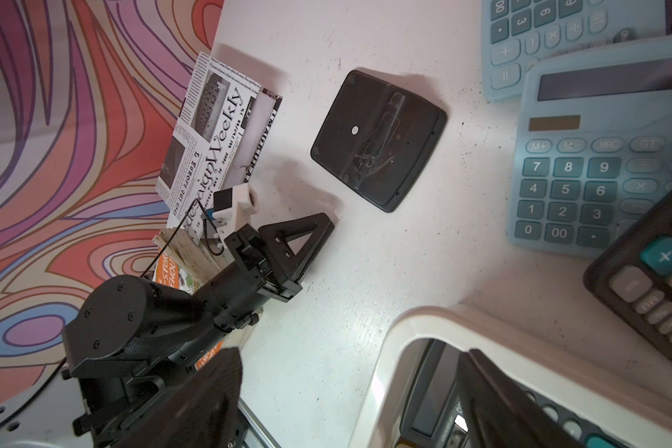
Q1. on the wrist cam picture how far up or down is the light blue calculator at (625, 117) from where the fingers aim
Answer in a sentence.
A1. It's 6.5 cm up.

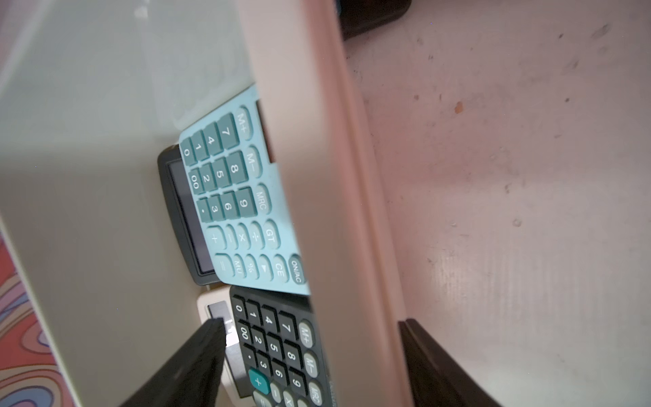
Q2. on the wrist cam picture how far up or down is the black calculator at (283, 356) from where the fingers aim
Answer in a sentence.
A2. It's 7.9 cm down.

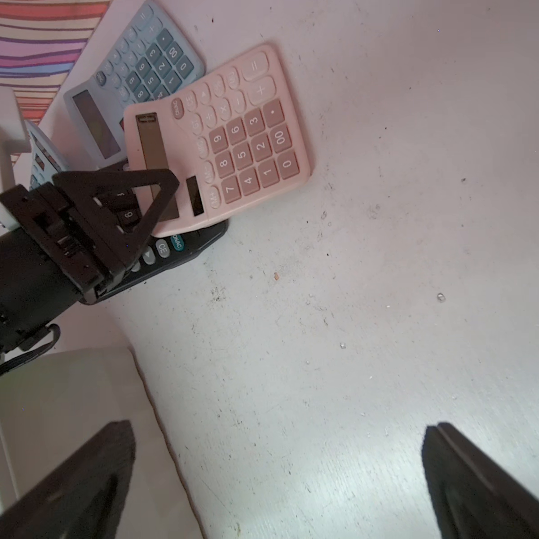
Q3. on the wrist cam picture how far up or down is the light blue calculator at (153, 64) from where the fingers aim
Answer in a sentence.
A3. It's 12.5 cm up.

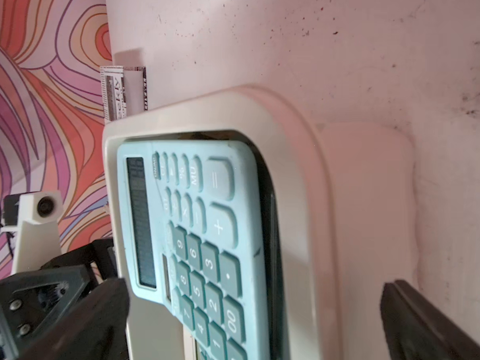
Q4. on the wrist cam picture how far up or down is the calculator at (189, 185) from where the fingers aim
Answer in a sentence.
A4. It's 0.7 cm up.

